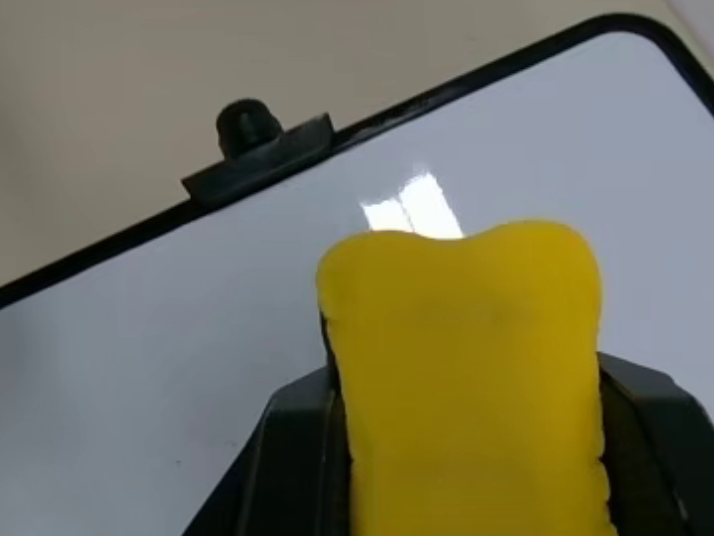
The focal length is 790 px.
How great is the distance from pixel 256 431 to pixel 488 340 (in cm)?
2.7

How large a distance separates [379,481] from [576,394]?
23 mm

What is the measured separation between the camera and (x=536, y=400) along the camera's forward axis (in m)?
0.083

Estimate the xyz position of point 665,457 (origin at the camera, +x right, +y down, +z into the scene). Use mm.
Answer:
(29, 18, 72)

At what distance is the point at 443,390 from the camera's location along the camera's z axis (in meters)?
0.084

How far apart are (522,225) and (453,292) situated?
1.3 centimetres

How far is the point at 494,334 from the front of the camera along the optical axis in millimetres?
87

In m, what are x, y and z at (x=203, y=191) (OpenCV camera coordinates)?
(-0.023, -0.011, 0.118)

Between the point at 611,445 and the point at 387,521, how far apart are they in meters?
0.026

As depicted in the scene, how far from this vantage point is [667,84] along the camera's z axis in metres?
0.129

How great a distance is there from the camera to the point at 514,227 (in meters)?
0.094

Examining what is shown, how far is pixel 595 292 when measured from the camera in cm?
9.1

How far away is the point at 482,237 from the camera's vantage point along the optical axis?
94 mm

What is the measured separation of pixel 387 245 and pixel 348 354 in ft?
0.049

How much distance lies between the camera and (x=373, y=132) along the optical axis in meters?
0.135

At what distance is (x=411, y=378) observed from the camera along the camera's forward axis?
3.33 inches

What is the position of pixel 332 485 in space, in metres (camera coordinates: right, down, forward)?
(-0.002, 0.021, 0.074)

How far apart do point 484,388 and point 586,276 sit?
0.019 m
